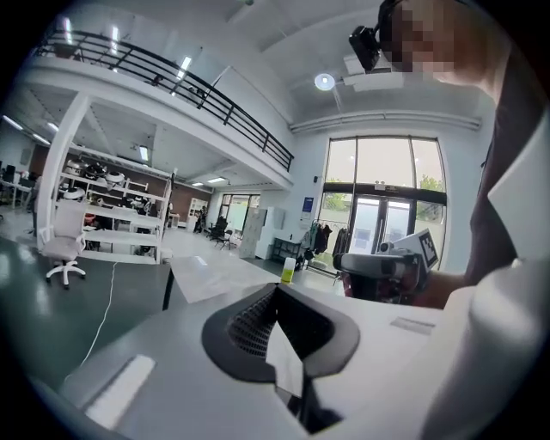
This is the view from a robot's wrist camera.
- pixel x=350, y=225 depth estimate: 3.23m.
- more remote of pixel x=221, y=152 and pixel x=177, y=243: Pixel x=177, y=243.
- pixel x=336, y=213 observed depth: 3.54m.
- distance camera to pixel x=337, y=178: 3.65m.
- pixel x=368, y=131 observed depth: 3.01m.
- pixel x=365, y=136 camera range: 3.19m.
